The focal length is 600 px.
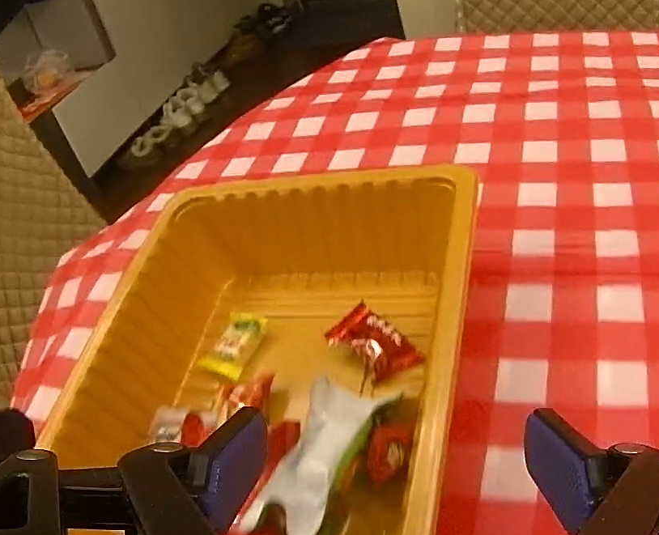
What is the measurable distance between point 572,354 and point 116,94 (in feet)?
7.53

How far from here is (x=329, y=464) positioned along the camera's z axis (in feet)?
0.88

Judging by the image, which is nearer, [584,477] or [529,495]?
[584,477]

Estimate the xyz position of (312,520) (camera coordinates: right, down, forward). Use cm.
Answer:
(-0.9, 10.6, 23.9)

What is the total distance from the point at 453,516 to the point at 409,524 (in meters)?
0.07

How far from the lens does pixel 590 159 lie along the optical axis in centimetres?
43.3

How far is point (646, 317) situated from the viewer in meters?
0.32

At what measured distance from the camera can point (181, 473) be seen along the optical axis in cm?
9.6

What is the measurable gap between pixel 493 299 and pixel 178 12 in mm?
2584

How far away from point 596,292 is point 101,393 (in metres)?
0.30

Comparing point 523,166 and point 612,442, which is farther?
point 523,166

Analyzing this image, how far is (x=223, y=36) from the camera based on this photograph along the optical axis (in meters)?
2.84

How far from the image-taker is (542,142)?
46.3 centimetres

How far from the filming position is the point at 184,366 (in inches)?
15.31

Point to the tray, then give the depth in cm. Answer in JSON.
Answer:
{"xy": [317, 188], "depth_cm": 38.6}

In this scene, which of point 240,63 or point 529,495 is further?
point 240,63

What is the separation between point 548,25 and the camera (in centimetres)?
111.7

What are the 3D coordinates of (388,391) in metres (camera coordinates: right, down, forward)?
(0.032, 0.069, 0.332)
